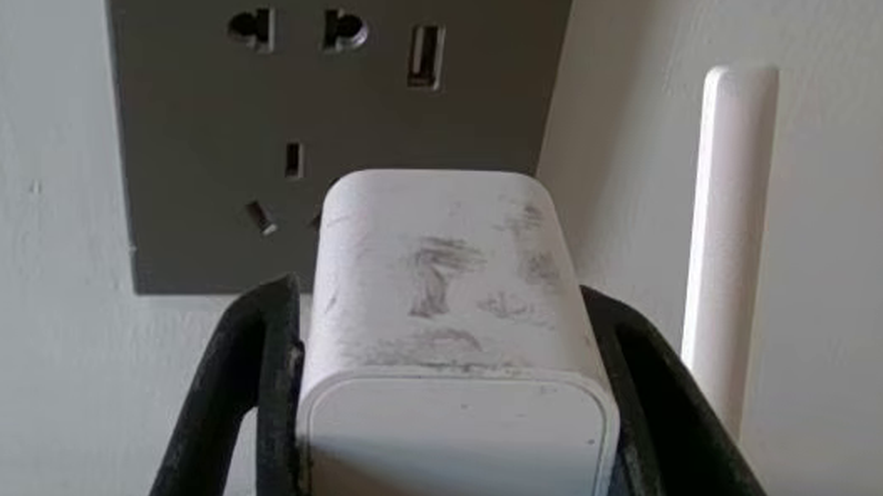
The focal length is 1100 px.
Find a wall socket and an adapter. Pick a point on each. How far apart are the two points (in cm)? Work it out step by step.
Wall socket: at (208, 118), depth ≈ 22.1 cm
Adapter: at (449, 421), depth ≈ 9.6 cm
Offset across the image ≈ 6.6 cm
Depth offset = 22.1 − 9.6 = 12.5 cm
Straight-line distance = √(offset across the image² + depth offset²) = √(6.6² + 12.5²) = 14.1 cm
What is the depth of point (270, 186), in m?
0.233
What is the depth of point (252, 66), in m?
0.213
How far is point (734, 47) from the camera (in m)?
0.225
